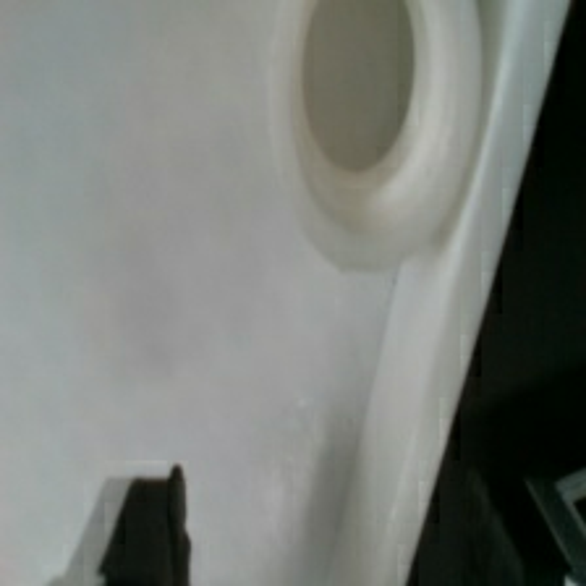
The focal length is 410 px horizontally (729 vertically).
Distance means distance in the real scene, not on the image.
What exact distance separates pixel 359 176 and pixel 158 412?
6.2 cm

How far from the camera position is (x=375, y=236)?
3.03 inches

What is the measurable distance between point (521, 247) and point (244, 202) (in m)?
0.068

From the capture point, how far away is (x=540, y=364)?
0.356ft

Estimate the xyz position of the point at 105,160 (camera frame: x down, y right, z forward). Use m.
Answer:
(-0.016, -0.044, 0.095)

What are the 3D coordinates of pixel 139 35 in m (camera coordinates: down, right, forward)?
(-0.031, -0.034, 0.089)

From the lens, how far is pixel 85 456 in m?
0.110

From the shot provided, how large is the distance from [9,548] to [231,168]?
8.9 centimetres

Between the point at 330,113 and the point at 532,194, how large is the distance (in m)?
0.050

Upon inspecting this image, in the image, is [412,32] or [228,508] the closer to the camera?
[412,32]

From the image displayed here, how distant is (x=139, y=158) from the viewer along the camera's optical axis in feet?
0.311

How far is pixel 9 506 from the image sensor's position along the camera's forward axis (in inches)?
4.43

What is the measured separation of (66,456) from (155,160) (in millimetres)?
53

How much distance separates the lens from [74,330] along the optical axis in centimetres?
10.3

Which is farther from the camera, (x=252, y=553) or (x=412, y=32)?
(x=252, y=553)

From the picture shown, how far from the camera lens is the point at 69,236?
98mm

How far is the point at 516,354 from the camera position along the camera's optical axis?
0.108 metres

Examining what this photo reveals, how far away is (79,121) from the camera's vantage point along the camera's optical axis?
0.093 metres

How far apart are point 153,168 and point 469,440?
0.091 meters

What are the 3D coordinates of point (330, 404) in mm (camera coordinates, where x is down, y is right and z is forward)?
(17, 9, 108)
